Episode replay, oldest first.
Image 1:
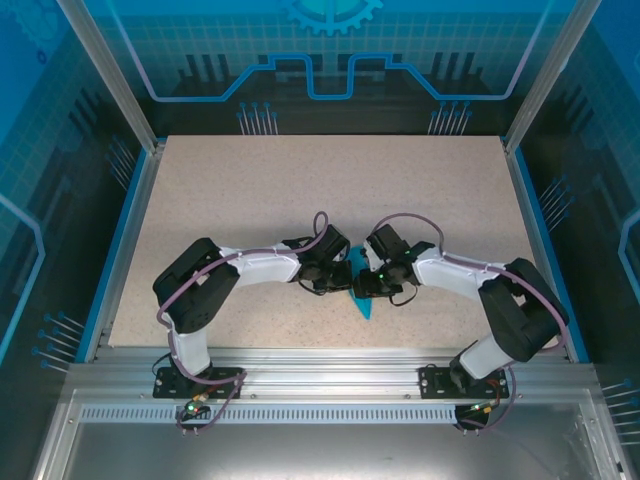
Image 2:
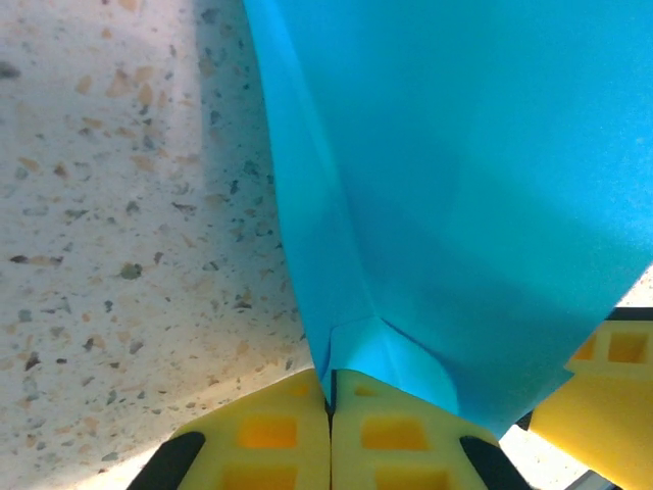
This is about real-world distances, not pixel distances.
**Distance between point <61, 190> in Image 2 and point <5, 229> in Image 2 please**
1.0 centimeters

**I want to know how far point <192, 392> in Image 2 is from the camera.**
9.0 centimeters

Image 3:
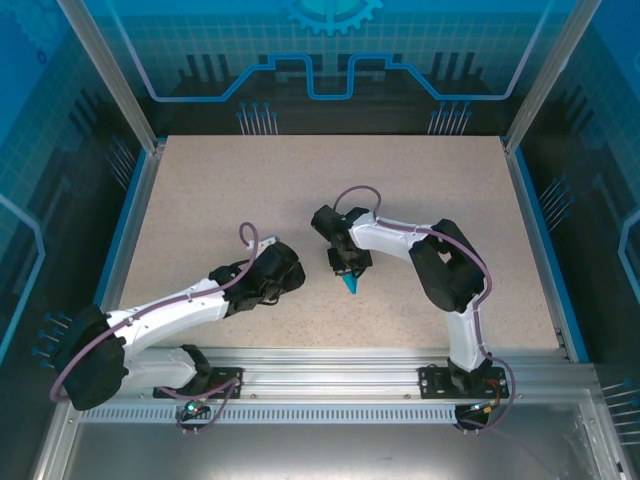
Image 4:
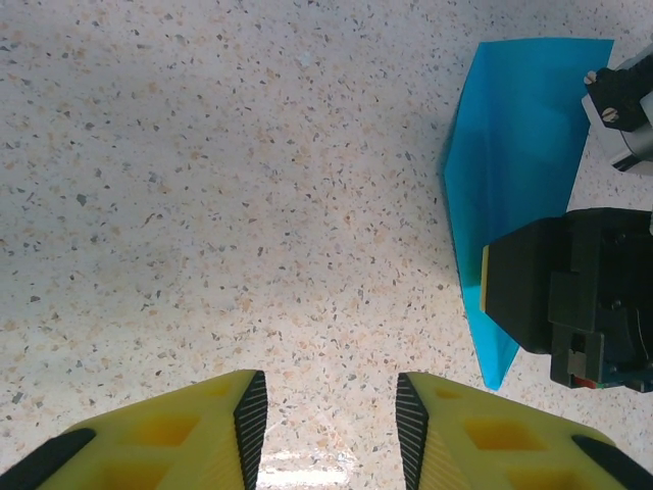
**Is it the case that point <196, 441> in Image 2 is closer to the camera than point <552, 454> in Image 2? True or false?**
true

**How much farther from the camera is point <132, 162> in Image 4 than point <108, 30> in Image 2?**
9.8 centimeters

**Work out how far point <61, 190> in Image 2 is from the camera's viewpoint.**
6.6 centimeters

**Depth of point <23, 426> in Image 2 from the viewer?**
7.4 centimeters

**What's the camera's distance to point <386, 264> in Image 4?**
20.9 centimeters

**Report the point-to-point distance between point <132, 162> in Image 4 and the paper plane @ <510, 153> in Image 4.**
19.7 centimeters

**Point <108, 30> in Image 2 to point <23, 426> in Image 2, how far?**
7.3 centimeters

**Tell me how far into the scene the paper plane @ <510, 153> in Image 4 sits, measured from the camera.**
22.7 centimeters

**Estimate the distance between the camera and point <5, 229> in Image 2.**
6.4 centimeters

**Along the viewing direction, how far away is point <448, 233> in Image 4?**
22.8 centimeters

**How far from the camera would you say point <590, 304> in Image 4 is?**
13.5 centimeters

